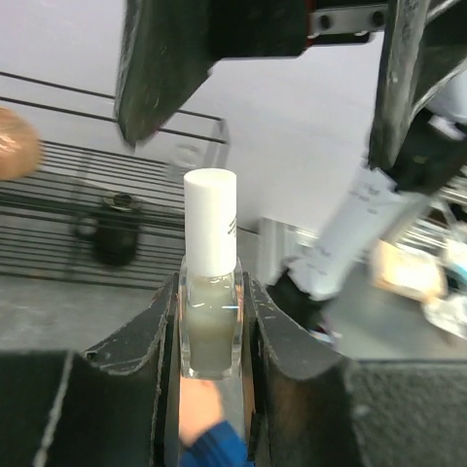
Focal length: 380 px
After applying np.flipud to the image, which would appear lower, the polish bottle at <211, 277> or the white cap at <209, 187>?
the white cap
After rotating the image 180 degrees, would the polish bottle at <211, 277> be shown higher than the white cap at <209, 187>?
yes
